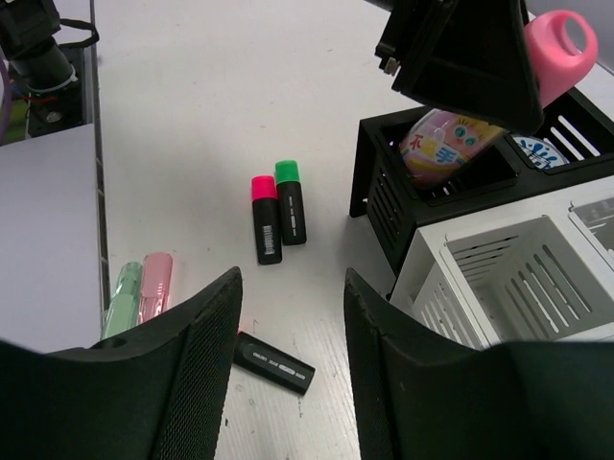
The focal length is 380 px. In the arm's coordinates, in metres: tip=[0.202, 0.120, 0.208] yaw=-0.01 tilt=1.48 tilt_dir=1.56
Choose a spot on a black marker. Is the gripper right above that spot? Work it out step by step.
Black marker: at (275, 362)
Spot straight below the gripper: (302, 383)
Error right in the image ≈ -0.022 m
Error up in the image ≈ 0.016 m
Image right, in the arm's axes = (cos(yaw), sin(yaw)) = (cos(-0.01), sin(-0.01)) = (1.000, -0.010)
Image up, in the arm's axes = (-sin(yaw), cos(yaw)) = (0.010, 1.000)
Move = error right × image right + error up × image up = -0.022 × (1.000, -0.010) + 0.016 × (0.010, 1.000) = (-0.022, 0.016) m
New position = tip + move = (0.202, 0.120) + (-0.022, 0.016) = (0.180, 0.136) m
Distance to move = √((-0.022)² + 0.016²) = 0.027 m
Lined up (within 0.02 m)? 0.027 ≥ 0.02, so no
